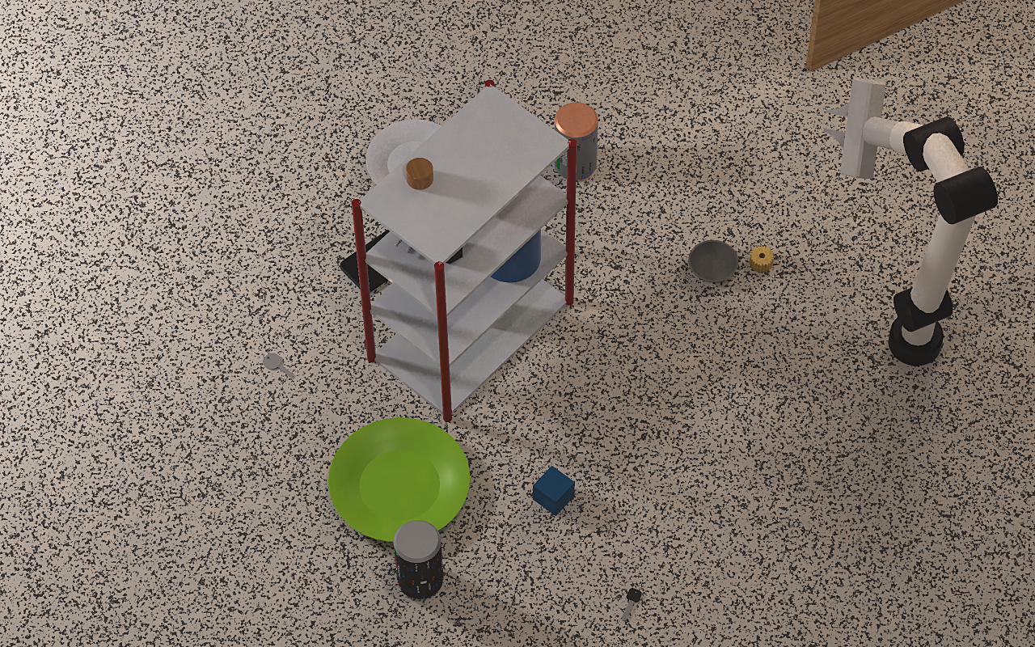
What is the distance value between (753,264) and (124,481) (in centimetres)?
99.7

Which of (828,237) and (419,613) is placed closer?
(419,613)

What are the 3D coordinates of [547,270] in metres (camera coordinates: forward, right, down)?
(4.038, 0.043, -0.077)

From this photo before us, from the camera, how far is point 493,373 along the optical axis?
4.11m

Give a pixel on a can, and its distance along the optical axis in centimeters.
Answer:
(418, 559), 381.2 centimeters

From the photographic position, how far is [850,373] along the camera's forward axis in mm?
4107

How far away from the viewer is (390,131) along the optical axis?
170.42 inches

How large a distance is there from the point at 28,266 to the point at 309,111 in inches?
19.99

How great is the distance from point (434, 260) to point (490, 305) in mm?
295

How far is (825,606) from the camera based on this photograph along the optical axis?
3.90 m

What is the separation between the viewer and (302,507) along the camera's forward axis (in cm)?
399.4

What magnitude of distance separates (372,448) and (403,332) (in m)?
0.18

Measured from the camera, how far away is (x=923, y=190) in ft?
14.04

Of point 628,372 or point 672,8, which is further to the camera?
point 672,8

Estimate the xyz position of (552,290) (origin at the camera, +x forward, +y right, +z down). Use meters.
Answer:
(4.179, 0.053, -0.049)

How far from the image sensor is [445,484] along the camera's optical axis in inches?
157.61

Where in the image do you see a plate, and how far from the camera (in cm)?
(398, 476), 401.5 cm

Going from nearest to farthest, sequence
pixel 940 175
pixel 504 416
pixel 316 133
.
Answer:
pixel 940 175 → pixel 504 416 → pixel 316 133

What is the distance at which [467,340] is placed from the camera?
156.52 inches
